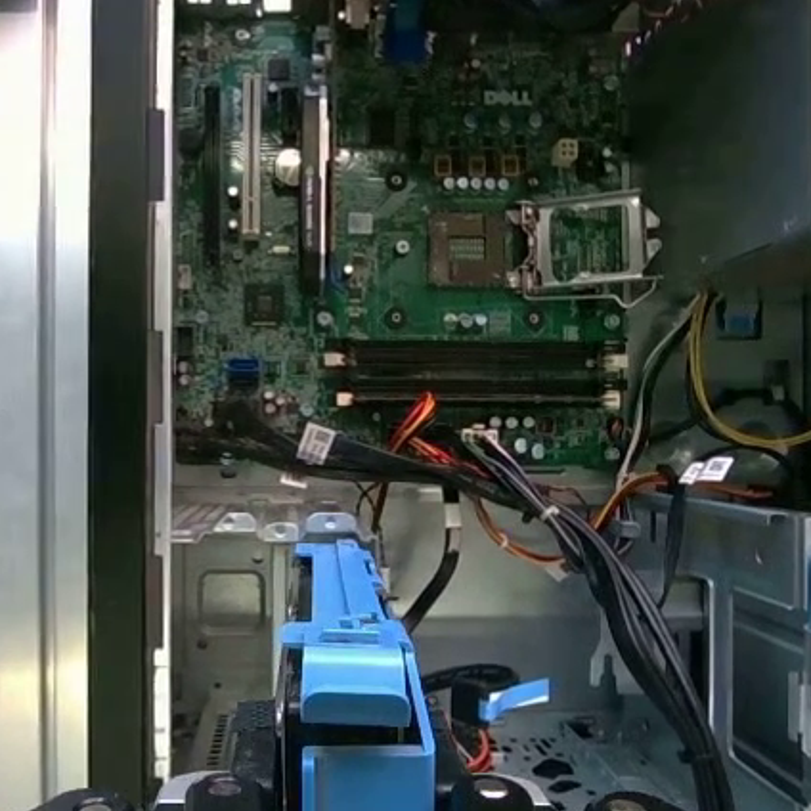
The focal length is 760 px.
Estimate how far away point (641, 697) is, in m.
0.40
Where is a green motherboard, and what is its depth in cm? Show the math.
Pixel: (465, 129)
Edge pixels: (391, 425), (407, 50)
Span in the image = sqrt((407 - 391)^2 + (425 - 50)^2) = 375 px
Physical span ≈ 20.4 cm
Distance = focal length * physical span / span in the image = 760 * 20.4 / 375 = 41.3 cm
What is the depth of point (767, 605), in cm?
28.8
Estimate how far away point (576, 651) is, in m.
0.43
